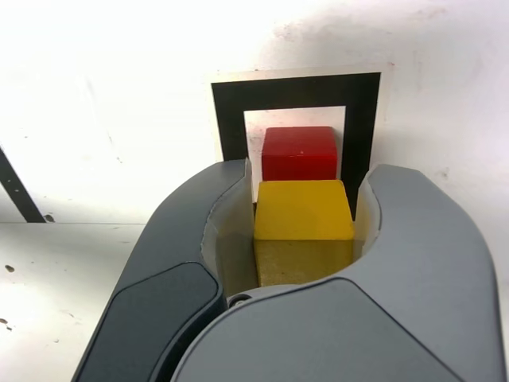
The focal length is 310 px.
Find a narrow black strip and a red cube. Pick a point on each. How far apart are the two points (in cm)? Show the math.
Narrow black strip: pixel (14, 183), depth ≈ 25.0 cm
Red cube: pixel (296, 153), depth ≈ 16.4 cm
Offset across the image ≈ 21.7 cm
Depth offset = 25.0 − 16.4 = 8.6 cm
Distance = √(offset across the image² + depth offset²) = √(21.7² + 8.6²) = 23.3 cm
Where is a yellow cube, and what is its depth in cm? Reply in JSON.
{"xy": [324, 247], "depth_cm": 11.7}
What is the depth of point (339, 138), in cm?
19.6
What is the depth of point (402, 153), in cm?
19.7
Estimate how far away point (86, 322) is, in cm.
35.9
